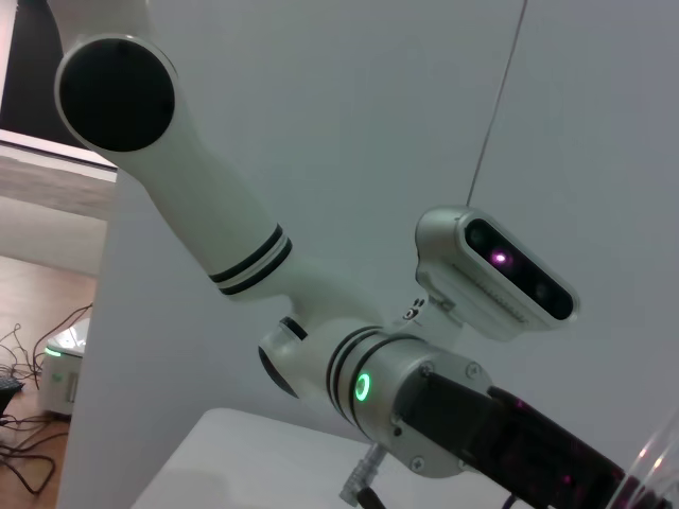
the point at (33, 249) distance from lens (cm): 408.0
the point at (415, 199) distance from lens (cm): 69.8
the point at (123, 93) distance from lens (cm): 34.2
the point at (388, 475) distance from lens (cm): 69.0
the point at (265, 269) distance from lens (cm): 40.6
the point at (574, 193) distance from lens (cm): 68.6
